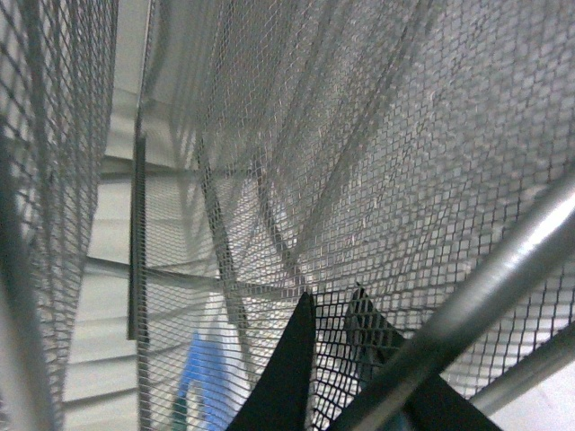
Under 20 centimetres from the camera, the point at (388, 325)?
yes

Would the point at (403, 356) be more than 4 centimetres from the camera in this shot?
yes

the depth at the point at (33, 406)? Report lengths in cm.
Estimated at 10.4 centimetres.

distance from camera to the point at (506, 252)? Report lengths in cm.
8.4 centimetres, roughly.

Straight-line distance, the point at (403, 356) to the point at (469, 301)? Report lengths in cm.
I'd say 2.1 centimetres.

